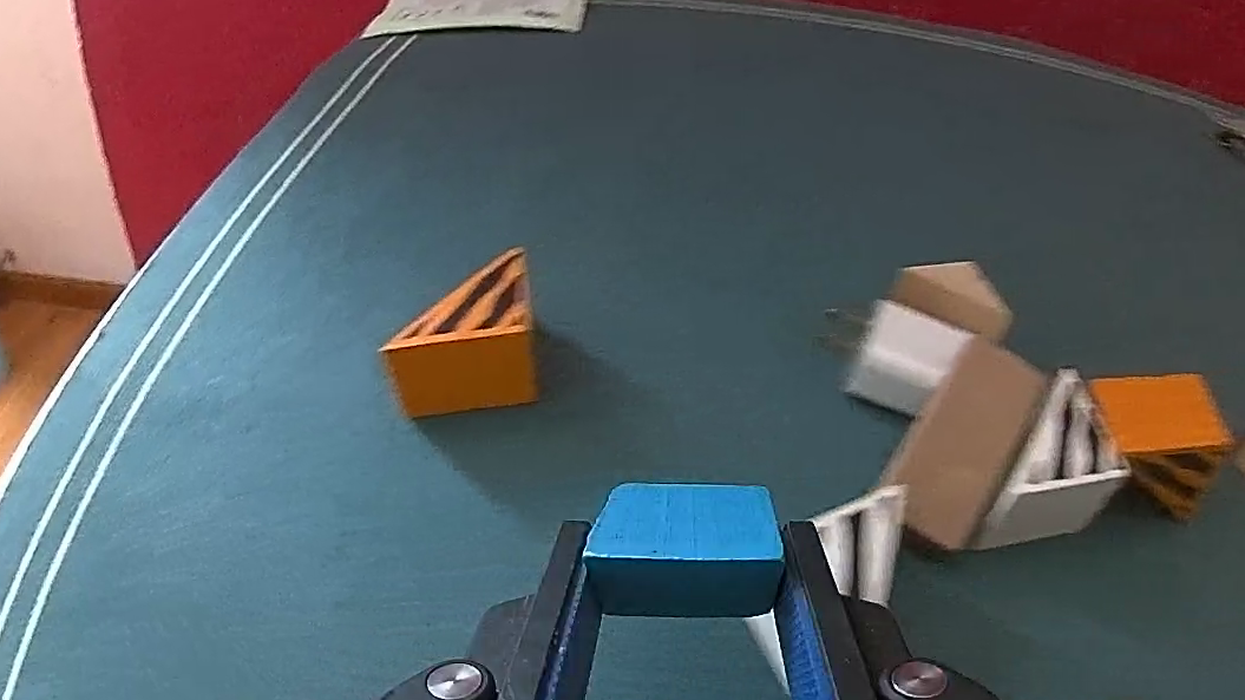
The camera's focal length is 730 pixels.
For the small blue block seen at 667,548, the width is 2.8 centimeters.
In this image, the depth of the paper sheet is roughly 43.8 centimeters.
